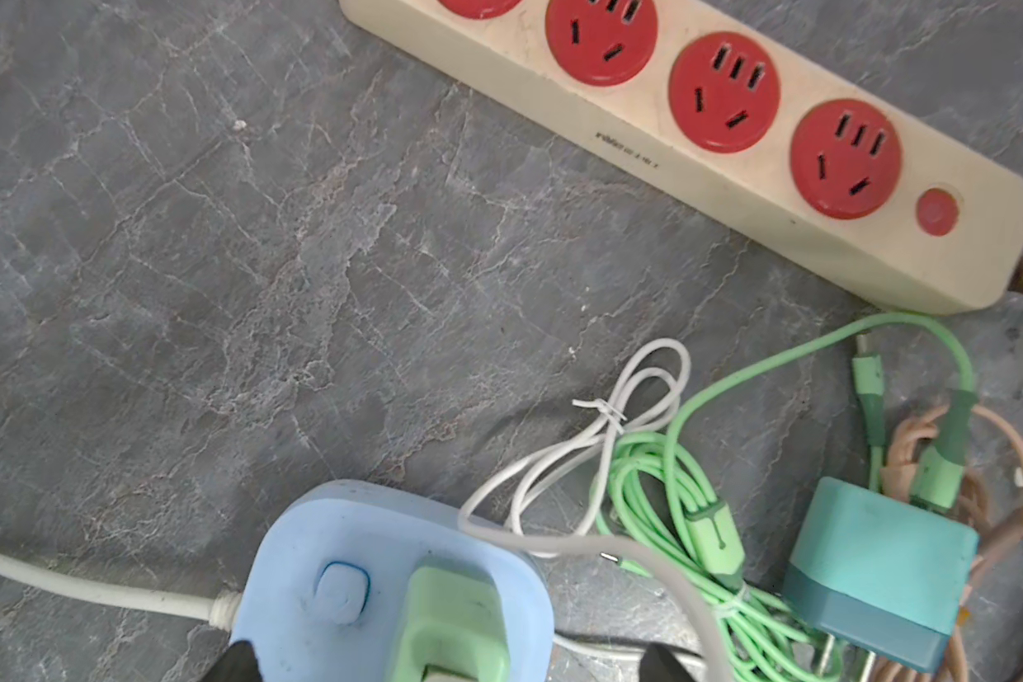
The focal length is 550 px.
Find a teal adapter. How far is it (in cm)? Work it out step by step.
Position in the image: (881, 567)
Endpoints: (853, 646), (905, 503)
Size in the image = sqrt((905 - 853)**2 + (646 - 503)**2) = 152 px
Actual size ~ 4.4 cm
Distance from the camera = focal length * actual size / size in the image = 550 * 4.4 / 152 = 15.9 cm
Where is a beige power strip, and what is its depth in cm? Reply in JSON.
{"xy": [674, 89], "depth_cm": 17.7}
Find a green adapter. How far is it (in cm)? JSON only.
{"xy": [450, 645], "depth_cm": 12.5}
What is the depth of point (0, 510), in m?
0.196
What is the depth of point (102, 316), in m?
0.199
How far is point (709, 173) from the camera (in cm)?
18.1
